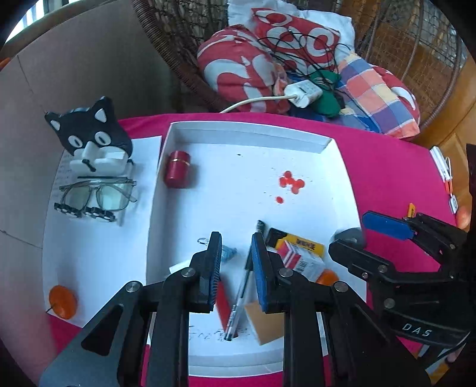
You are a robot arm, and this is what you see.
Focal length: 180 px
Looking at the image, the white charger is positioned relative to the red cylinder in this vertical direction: up.
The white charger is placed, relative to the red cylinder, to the right in this shot.
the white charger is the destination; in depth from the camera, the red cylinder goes farther
